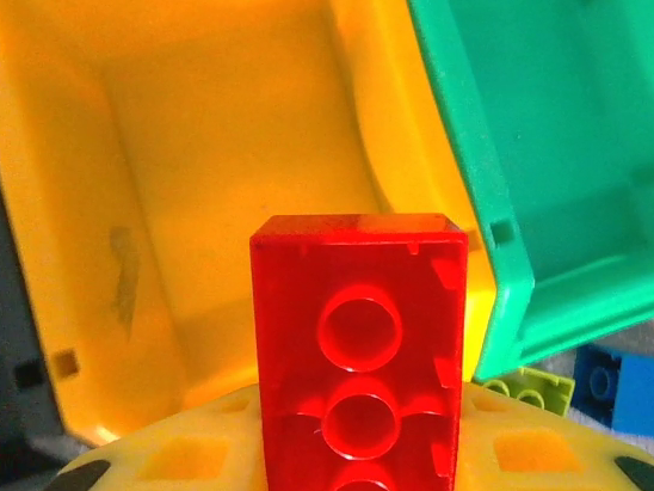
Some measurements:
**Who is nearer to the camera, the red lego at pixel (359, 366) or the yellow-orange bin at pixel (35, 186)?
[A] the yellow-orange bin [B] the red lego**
B

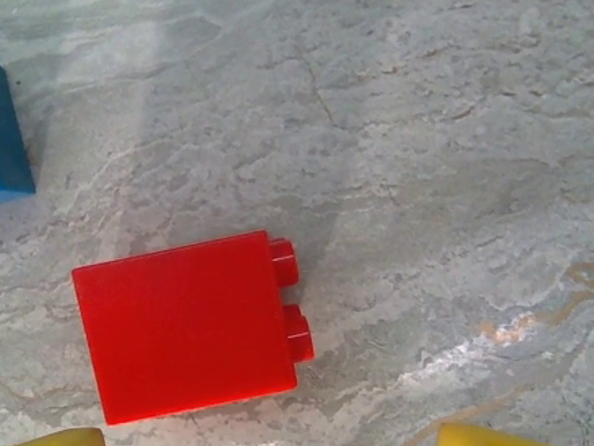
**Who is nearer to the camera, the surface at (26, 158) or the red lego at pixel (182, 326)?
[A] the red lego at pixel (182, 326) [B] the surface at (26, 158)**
A

